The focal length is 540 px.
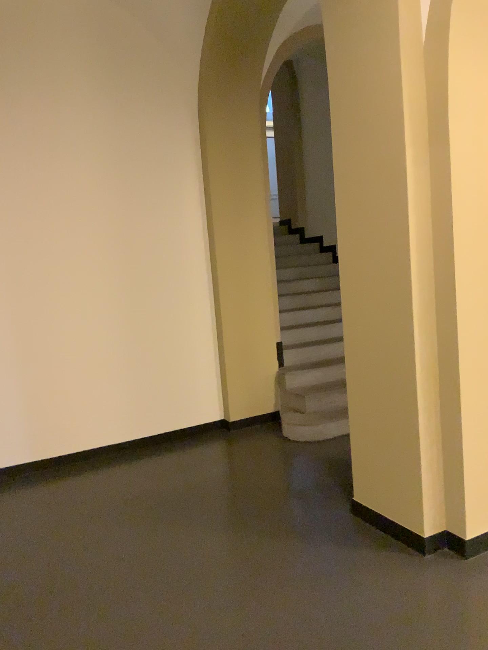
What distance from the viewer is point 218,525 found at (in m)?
3.07

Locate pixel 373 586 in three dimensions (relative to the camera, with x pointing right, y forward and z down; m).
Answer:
(0.58, 2.40, 1.19)

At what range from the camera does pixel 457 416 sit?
2.55 m

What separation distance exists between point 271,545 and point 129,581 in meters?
0.73

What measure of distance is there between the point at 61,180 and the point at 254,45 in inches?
78.0

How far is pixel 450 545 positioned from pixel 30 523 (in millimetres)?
2388

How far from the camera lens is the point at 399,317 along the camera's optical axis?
2613 mm

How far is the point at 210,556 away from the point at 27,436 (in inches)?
83.7

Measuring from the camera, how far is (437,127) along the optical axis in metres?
2.46

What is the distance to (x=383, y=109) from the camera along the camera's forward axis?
2535 mm

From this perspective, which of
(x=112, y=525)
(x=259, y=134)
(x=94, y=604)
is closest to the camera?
(x=94, y=604)

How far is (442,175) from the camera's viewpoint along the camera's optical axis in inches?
97.3

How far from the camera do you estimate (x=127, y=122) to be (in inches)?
176

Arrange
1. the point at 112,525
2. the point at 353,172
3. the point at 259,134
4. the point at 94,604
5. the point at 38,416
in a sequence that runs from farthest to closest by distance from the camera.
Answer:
the point at 259,134
the point at 38,416
the point at 112,525
the point at 353,172
the point at 94,604

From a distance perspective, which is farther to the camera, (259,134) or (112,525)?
(259,134)

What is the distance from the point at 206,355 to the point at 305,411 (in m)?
1.02

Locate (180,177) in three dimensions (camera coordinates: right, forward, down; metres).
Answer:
(-0.54, 4.71, -1.22)

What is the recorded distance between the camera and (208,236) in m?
4.80

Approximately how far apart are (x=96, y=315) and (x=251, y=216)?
1635mm

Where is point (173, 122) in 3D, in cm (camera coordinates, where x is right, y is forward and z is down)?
(-60, 464, -168)

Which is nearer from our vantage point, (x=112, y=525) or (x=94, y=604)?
(x=94, y=604)

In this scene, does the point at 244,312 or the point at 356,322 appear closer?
the point at 356,322

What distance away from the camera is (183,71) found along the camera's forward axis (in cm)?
462
